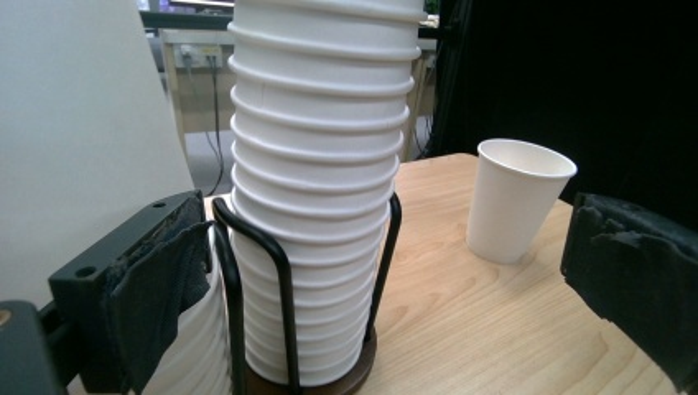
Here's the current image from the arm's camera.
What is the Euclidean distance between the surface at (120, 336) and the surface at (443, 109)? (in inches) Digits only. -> 63.1
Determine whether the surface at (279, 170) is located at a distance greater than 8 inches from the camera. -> No
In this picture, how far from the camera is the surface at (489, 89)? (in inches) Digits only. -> 54.6
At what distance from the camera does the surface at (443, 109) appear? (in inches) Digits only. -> 60.7
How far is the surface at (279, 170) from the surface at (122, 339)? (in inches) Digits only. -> 4.0
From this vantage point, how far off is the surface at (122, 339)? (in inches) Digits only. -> 2.4
